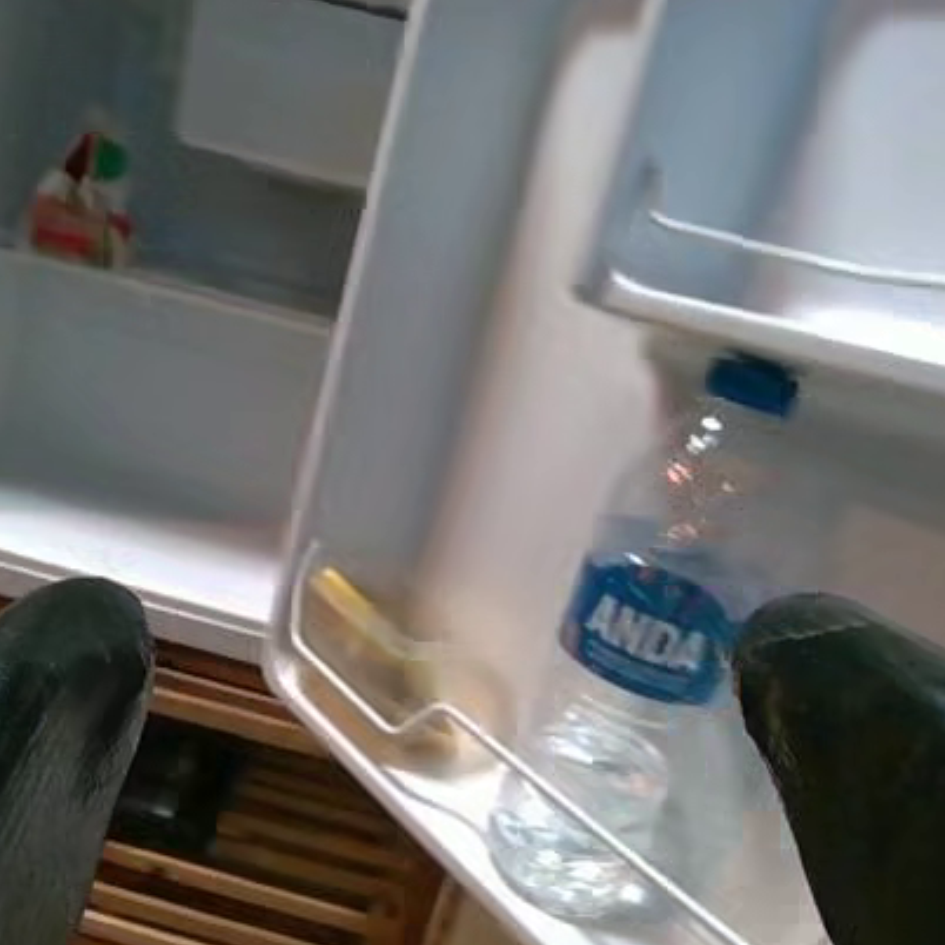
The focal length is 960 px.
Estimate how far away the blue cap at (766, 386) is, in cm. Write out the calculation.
Physical size ~ 2.6 cm
Edge pixels: (713, 368), (795, 396)
Size in the image = sqrt((795 - 713)**2 + (396 - 368)**2) = 87 px
Depth = focal length * physical size / size in the image = 960 * 2.6 / 87 = 28.7 cm
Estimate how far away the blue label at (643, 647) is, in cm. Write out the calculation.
Physical size ~ 4.1 cm
Edge pixels: (630, 689), (669, 571)
Size in the image = sqrt((669 - 630)**2 + (689 - 571)**2) = 124 px
Depth = focal length * physical size / size in the image = 960 * 4.1 / 124 = 31.7 cm
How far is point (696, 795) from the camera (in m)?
0.323
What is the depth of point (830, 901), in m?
0.085
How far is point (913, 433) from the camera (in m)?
0.272
